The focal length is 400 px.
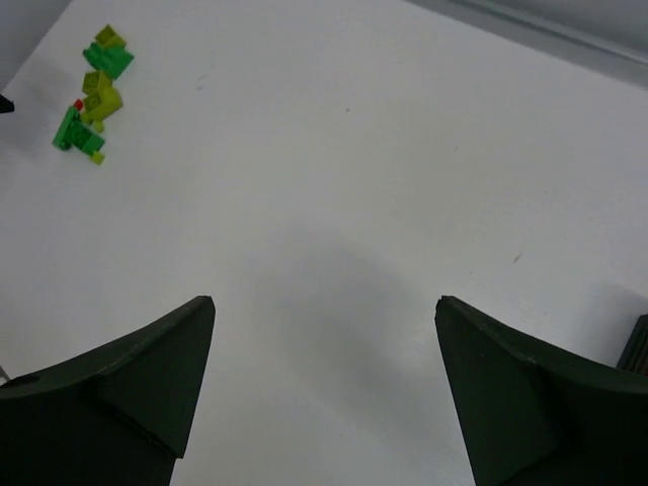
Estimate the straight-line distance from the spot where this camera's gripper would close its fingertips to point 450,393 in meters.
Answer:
0.280

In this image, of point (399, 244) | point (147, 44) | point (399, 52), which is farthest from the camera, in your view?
point (147, 44)

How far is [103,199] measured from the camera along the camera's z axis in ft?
1.813

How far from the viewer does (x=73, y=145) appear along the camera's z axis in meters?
0.596

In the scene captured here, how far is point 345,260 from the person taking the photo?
43.6 cm

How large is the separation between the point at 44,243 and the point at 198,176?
259 millimetres

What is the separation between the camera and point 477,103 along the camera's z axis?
17.19 inches

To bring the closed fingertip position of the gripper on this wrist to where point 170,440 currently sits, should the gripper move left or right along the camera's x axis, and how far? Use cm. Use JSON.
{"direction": "left", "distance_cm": 4.1}

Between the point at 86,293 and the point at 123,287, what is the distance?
5.9cm

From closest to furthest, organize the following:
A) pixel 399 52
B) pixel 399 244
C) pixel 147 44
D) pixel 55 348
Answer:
pixel 399 244 < pixel 399 52 < pixel 55 348 < pixel 147 44

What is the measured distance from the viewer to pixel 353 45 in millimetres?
499

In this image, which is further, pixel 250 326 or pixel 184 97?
pixel 184 97

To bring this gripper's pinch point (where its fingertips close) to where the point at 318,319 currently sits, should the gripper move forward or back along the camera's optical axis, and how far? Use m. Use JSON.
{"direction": "forward", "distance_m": 0.279}

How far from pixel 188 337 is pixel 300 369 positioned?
31.5cm

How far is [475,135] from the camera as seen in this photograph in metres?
0.429

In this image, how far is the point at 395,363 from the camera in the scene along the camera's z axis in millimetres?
396

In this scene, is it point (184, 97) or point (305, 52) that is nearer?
point (305, 52)

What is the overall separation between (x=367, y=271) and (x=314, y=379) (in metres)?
0.125

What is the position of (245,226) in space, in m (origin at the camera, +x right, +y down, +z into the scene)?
(-0.103, -0.026, 0.480)

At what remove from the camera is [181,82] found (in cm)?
56.5

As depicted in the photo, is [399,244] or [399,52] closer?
[399,244]

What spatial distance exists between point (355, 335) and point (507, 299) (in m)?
0.153

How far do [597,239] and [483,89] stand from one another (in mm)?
198

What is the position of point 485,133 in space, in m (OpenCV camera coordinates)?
(0.166, -0.124, 0.426)

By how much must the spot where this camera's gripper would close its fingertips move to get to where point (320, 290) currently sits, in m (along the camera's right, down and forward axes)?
(-0.009, 0.024, 0.287)

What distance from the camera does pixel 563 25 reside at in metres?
0.436

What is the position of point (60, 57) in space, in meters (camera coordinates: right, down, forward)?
(-0.450, -0.317, 0.653)
